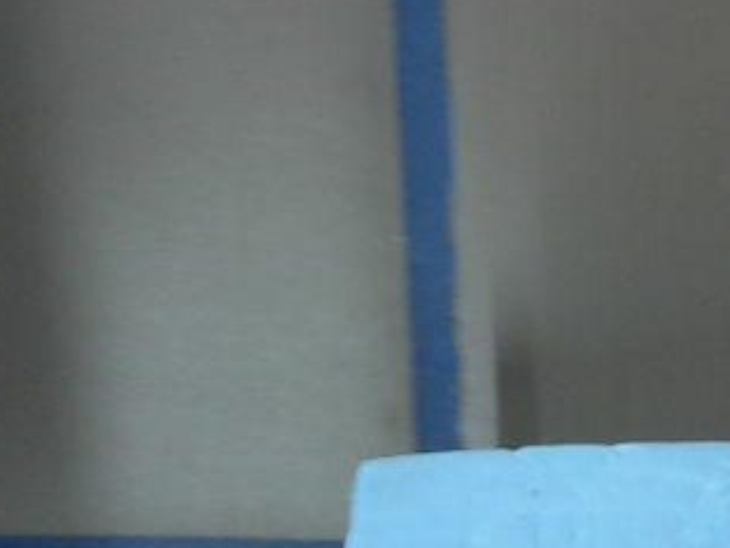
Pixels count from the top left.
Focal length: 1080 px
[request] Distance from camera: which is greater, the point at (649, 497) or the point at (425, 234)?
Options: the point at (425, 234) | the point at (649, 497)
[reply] the point at (425, 234)
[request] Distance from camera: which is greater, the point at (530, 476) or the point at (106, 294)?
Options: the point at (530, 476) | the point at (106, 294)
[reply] the point at (106, 294)
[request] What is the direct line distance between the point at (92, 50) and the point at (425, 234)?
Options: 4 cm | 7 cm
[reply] 7 cm
